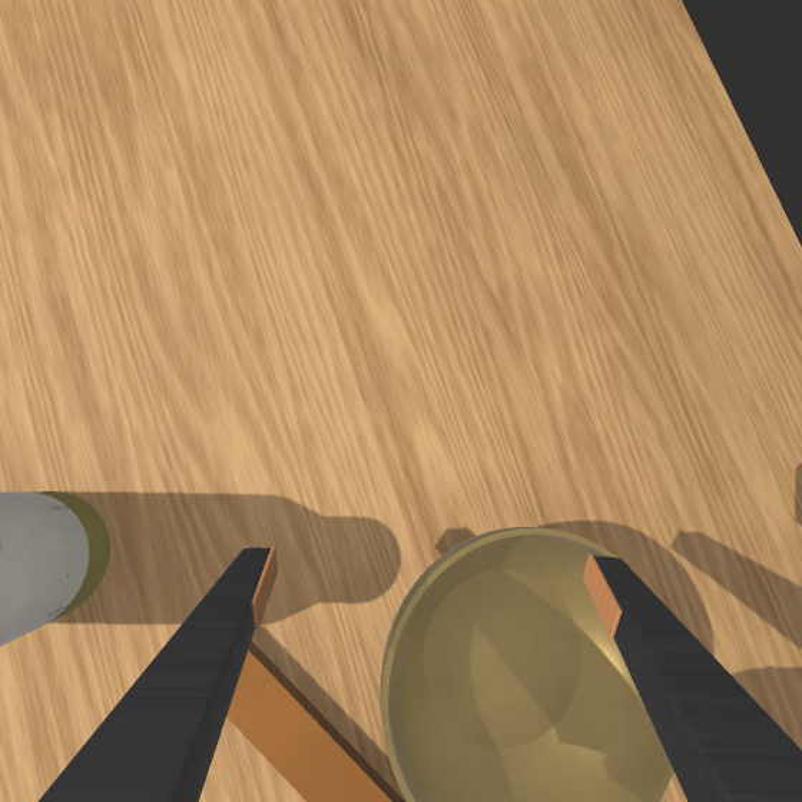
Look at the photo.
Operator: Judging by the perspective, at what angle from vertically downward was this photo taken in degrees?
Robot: 13 deg
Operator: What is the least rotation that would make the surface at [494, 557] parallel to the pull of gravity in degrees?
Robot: 49 deg
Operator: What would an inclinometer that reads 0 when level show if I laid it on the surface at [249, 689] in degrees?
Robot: 0 deg
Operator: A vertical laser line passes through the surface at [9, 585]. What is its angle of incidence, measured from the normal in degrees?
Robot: 90 deg
